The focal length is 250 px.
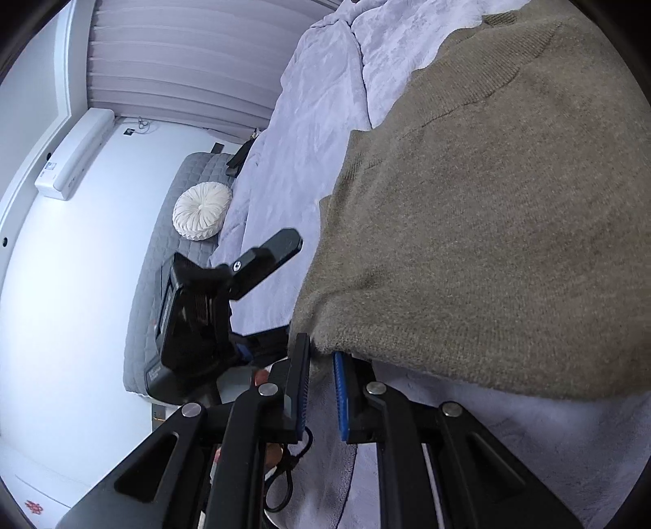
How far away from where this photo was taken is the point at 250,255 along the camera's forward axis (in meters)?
0.132

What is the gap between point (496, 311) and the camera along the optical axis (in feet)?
0.309

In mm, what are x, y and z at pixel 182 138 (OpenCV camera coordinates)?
(-1188, -1213, 1705)

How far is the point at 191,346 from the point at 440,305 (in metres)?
0.150

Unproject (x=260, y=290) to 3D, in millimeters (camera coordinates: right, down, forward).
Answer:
(-108, 25, 453)

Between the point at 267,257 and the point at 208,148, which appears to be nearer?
the point at 267,257

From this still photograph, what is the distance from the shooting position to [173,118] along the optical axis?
1.629 metres

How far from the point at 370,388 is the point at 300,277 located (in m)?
0.260

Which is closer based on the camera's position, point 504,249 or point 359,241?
point 504,249

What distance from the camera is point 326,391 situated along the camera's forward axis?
22.6 cm

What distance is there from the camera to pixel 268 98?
1529 millimetres

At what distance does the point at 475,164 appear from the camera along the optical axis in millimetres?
119

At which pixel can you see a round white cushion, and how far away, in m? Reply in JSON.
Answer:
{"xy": [202, 218], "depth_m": 1.200}

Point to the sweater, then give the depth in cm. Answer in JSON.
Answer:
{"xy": [488, 224], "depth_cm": 11.0}

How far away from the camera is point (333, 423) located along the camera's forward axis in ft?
0.654

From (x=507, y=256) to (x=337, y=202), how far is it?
0.177 metres

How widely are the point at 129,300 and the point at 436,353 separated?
1588 mm

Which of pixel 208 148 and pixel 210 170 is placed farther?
pixel 208 148

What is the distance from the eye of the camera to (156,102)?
140.3 centimetres
